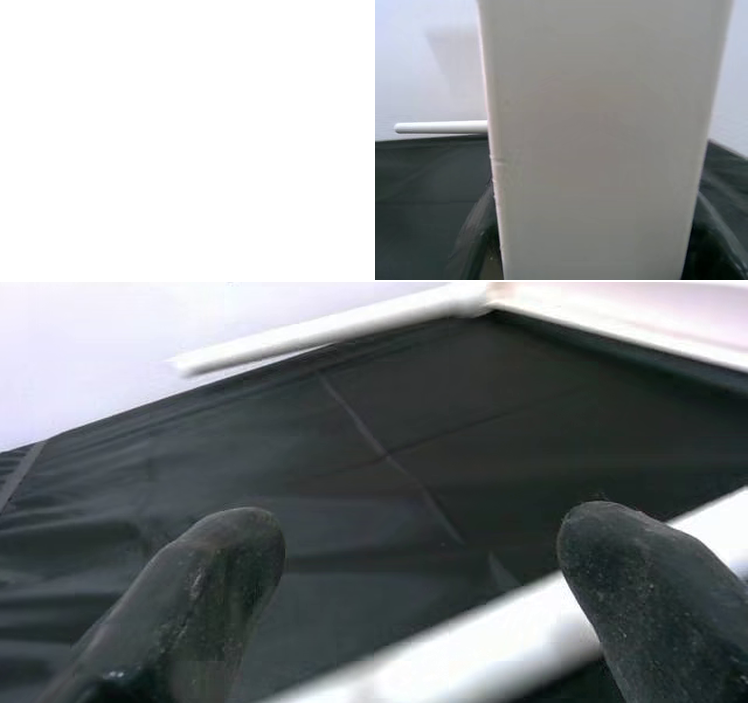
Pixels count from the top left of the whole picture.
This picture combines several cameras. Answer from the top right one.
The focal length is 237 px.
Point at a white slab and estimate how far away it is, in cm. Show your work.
Pixel: (607, 146)
Opposite edges: (489, 140), (707, 140)
Span in the image = 707 - 489 = 218 px
True span ≈ 5.1 cm
Depth = focal length · true span / span in the image = 237 · 5.1 / 218 = 5.5 cm
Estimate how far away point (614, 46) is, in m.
0.048
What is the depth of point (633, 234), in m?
0.058
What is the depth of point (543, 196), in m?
0.057
